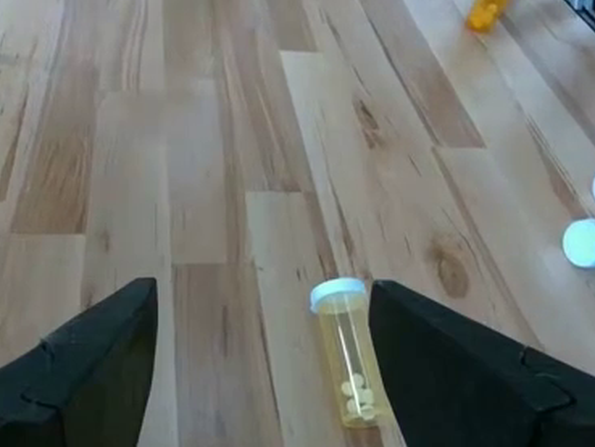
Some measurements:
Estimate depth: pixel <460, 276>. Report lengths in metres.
From where the picture was taken, pixel <460, 276> is about 0.300 metres away.

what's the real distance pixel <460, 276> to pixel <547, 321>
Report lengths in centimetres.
The vector from pixel <460, 276> to pixel <547, 321> has a length of 4.8 centimetres.

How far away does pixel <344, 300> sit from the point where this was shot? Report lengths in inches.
The distance from the camera to pixel <344, 300> is 9.9 inches.

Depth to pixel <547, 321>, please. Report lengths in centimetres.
The depth of pixel <547, 321> is 29.4 centimetres.

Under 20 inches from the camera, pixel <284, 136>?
yes

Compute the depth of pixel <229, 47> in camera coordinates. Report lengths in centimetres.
From the lens, pixel <229, 47> is about 38.7 centimetres away.

